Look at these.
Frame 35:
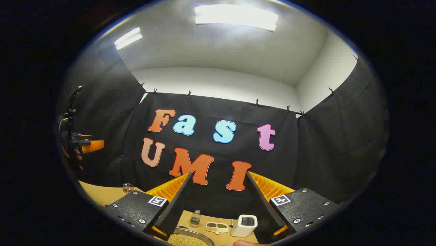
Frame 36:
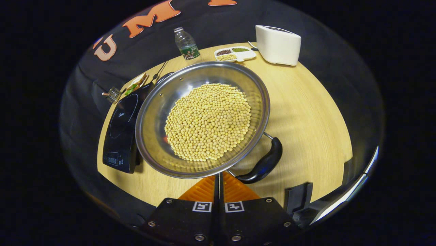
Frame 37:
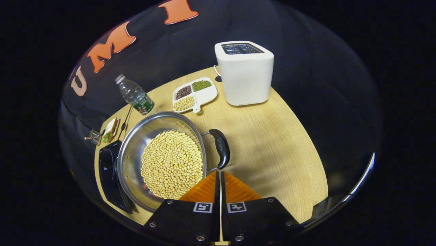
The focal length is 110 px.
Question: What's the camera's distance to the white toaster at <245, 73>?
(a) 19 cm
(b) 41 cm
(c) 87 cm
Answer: a

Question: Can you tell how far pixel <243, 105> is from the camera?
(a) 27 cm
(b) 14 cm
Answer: a

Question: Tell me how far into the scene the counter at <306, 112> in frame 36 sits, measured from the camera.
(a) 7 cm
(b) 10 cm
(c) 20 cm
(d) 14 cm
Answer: c

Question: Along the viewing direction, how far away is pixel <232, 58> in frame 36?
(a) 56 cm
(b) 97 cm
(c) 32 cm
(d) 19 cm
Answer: c

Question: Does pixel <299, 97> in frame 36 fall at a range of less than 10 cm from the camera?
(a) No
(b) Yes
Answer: a

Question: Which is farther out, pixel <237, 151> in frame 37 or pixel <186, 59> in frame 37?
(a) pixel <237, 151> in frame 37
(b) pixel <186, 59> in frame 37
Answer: b

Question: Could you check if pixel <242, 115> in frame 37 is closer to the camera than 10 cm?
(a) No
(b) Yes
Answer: a

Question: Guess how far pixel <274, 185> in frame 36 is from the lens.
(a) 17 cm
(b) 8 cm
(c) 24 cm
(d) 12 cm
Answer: a

